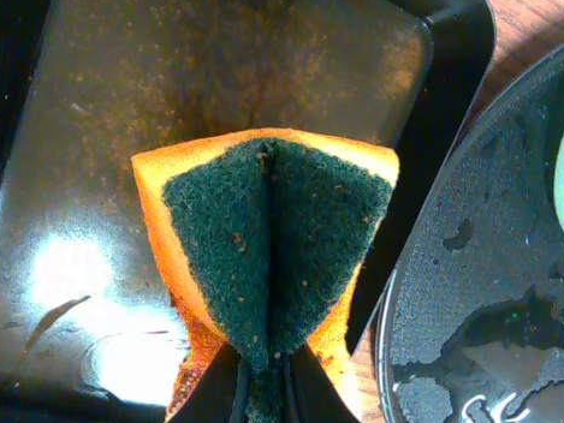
[request] Guess how far the spot at (244, 97) is from the lens.
A: 7.3 inches
B: 21.5 inches
C: 36.9 inches
D: 12.6 inches
[reply] A
[request] how much farther is the spot at (535, 167) compared to the spot at (83, 61)
A: 1.8 inches
B: 3.3 inches
[reply] B
[request] Tell me the distance from the viewpoint to the spot at (362, 106).
A: 3.7 inches
B: 8.0 inches
[reply] B
